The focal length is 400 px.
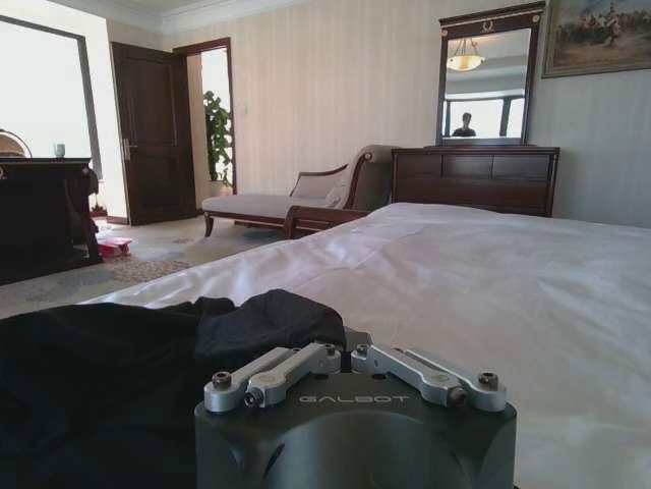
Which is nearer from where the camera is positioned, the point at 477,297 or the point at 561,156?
the point at 477,297

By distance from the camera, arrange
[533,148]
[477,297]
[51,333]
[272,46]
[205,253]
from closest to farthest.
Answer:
1. [51,333]
2. [477,297]
3. [533,148]
4. [205,253]
5. [272,46]

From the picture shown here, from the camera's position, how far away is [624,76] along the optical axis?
2721 mm

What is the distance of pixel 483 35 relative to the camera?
3.060m

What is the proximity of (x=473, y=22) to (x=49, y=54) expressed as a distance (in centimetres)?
408.5

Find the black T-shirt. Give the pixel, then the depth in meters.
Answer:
(111, 378), 0.330 meters

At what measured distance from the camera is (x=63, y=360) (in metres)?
0.318

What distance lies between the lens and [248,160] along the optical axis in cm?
455.4

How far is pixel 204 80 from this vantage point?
4815 millimetres

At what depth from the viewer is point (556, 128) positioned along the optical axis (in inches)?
117.24

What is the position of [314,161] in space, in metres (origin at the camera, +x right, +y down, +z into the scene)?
(-0.060, -0.876, 4.106)

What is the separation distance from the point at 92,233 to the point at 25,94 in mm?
1999

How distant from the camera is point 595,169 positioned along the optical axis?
9.523 ft

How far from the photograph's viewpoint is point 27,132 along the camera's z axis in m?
3.969

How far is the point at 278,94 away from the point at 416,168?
74.39 inches

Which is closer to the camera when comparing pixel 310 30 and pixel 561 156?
pixel 561 156

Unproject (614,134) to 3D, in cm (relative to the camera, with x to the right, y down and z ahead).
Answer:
(208.8, -79.3, 280.5)

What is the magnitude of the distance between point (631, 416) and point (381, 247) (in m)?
0.572
